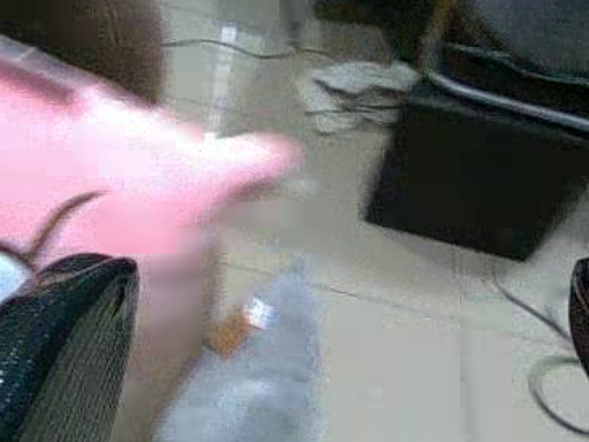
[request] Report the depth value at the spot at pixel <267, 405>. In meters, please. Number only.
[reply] 0.587
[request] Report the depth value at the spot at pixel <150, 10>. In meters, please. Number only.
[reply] 0.764
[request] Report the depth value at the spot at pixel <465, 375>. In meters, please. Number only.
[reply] 1.127
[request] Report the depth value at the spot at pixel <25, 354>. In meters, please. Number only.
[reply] 0.067
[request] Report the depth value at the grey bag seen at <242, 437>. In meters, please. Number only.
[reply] 0.560
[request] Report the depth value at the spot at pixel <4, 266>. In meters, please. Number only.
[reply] 0.249
